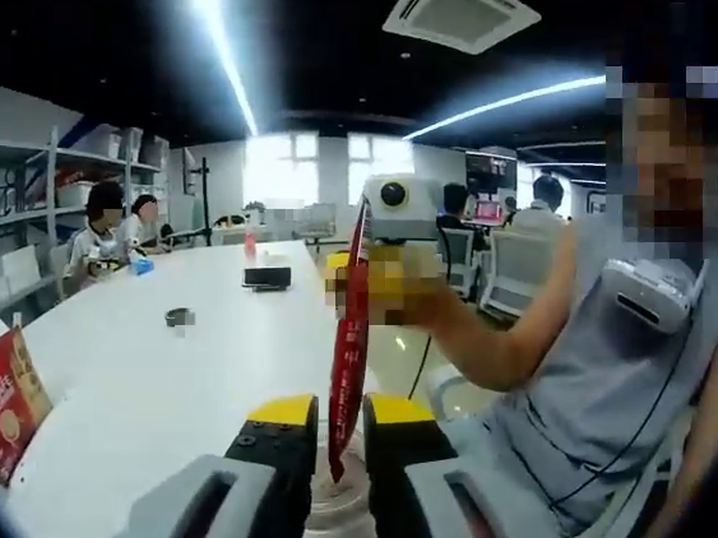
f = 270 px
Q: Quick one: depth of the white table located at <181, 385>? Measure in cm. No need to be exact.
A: 37 centimeters
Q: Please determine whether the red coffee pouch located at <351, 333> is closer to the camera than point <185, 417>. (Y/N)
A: Y
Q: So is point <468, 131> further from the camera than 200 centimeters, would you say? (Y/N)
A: Y
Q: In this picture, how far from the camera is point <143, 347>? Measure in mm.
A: 455 millimeters
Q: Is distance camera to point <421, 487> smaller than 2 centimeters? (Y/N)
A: N
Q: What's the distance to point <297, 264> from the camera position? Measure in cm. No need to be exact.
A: 124 centimeters
